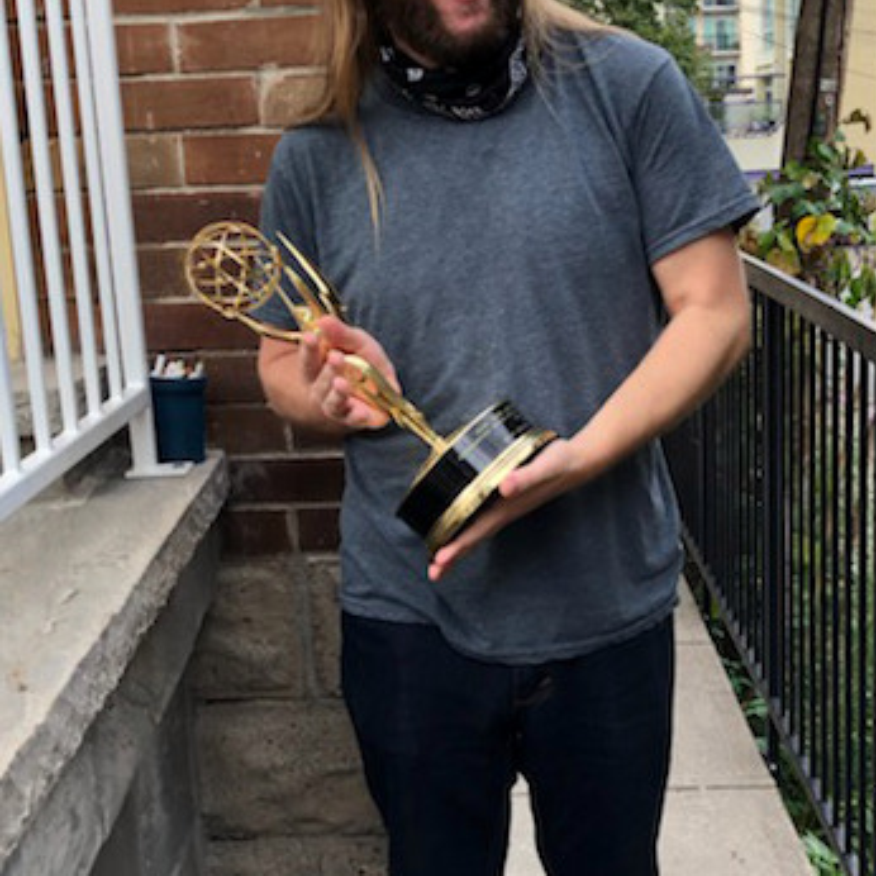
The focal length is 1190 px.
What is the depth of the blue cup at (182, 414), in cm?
200.6
